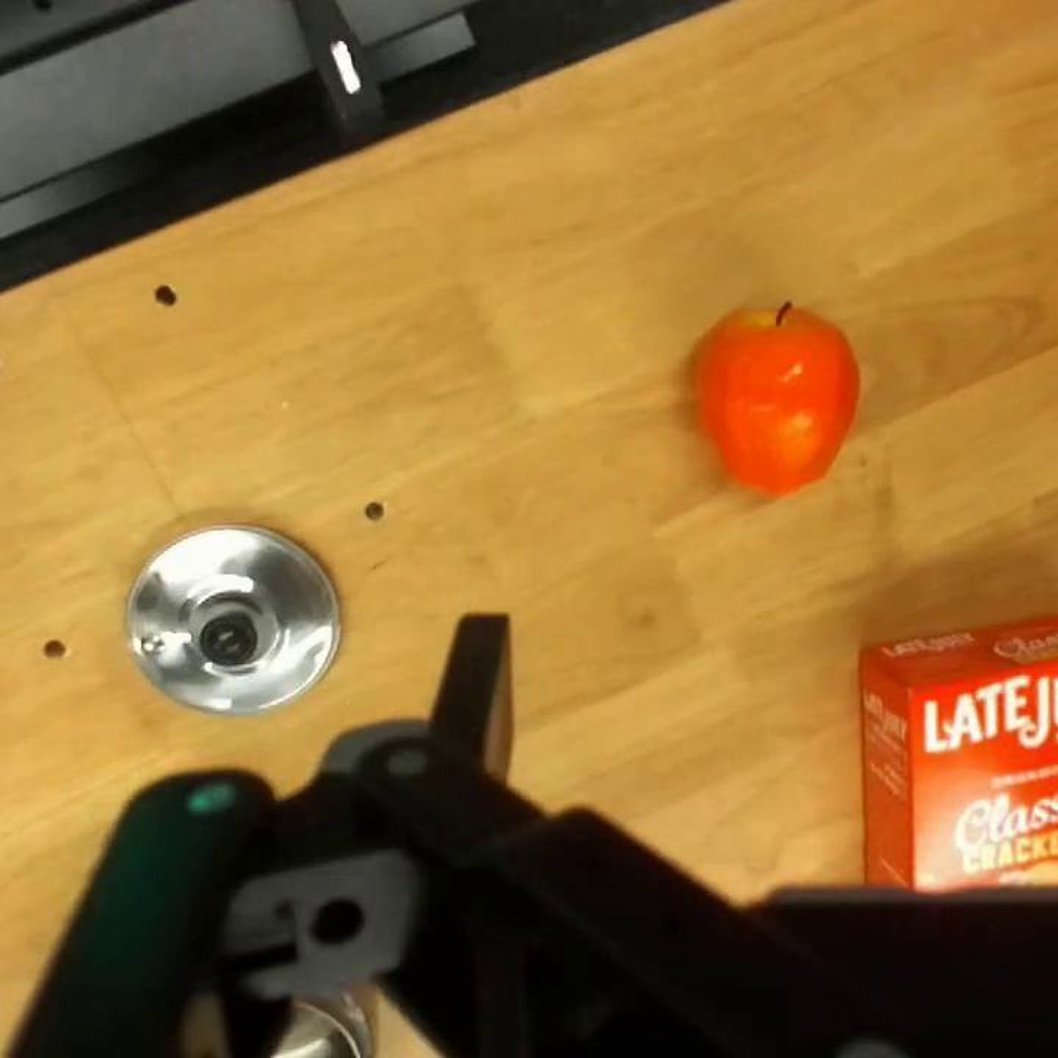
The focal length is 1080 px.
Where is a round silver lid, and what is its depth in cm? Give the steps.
Position in the image: (235, 622)
Edge pixels: (127, 620), (340, 620)
Size in pixels = 340 - 127 = 213 px
Actual size ≈ 9.6 cm
Depth = focal length · actual size / size in pixels = 1080 · 9.6 / 213 = 48.7 cm
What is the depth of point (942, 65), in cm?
51.9
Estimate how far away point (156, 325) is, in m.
0.47
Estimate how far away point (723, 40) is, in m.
0.49
